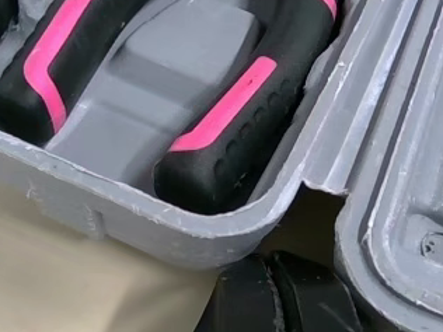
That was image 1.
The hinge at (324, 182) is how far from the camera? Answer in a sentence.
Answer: The distance between the lens and the hinge at (324, 182) is 8.2 centimeters.
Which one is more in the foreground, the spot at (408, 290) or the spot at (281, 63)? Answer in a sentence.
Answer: Of the spot at (408, 290) and the spot at (281, 63), the shallower in depth is the spot at (408, 290).
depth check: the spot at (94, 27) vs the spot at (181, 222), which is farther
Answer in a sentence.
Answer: Seen from the camera, of the spot at (94, 27) and the spot at (181, 222) the further one is the spot at (94, 27).
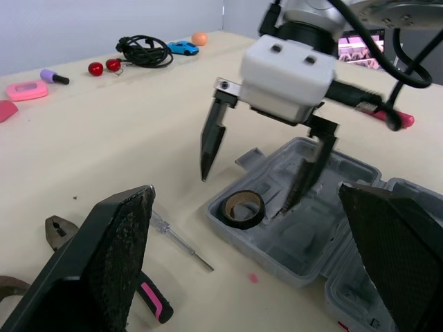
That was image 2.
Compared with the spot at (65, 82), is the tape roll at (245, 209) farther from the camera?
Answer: No.
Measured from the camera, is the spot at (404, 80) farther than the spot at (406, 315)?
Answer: Yes.
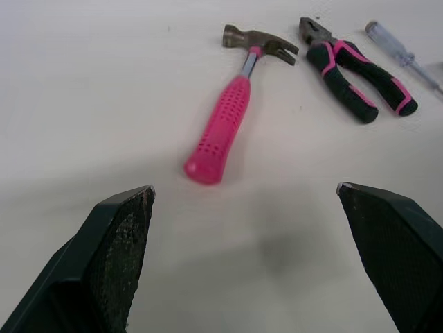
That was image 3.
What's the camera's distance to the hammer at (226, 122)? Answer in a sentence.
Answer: The distance between the lens and the hammer at (226, 122) is 17.4 centimeters.
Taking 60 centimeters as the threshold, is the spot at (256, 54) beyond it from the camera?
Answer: No.
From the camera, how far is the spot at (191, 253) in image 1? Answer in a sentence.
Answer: The spot at (191, 253) in image 1 lies at roughly 8.6 centimeters from the camera.
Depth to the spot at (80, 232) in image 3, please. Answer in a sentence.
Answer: The estimated depth of the spot at (80, 232) in image 3 from the camera is 6.5 centimeters.
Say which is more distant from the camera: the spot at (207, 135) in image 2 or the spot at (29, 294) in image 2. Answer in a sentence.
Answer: Of the spot at (207, 135) in image 2 and the spot at (29, 294) in image 2, the more remote from the camera is the spot at (207, 135) in image 2.
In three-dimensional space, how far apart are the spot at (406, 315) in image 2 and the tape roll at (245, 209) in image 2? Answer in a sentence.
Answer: The distance separating the spot at (406, 315) in image 2 and the tape roll at (245, 209) in image 2 is roughly 21.6 centimeters.
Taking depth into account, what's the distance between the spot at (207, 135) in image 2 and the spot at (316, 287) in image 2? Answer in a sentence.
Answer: Between the spot at (207, 135) in image 2 and the spot at (316, 287) in image 2, the distance is 15.5 centimeters.
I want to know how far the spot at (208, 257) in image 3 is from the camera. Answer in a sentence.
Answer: The range from the camera to the spot at (208, 257) in image 3 is 13.0 centimeters.
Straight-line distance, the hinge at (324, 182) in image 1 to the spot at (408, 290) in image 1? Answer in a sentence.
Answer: The actual distance between the hinge at (324, 182) in image 1 and the spot at (408, 290) in image 1 is close to 2.0 centimeters.
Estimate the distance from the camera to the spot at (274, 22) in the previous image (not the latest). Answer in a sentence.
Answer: In camera coordinates, the spot at (274, 22) in the previous image (not the latest) has a depth of 20.2 centimeters.
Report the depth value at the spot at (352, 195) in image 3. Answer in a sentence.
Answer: The estimated depth of the spot at (352, 195) in image 3 from the camera is 9.4 centimeters.
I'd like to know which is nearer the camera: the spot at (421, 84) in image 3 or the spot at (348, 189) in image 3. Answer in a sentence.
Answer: Between the spot at (421, 84) in image 3 and the spot at (348, 189) in image 3, the one that comes first in depth is the spot at (348, 189) in image 3.
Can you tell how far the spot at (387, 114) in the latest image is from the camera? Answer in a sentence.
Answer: The estimated depth of the spot at (387, 114) in the latest image from the camera is 21.1 centimeters.
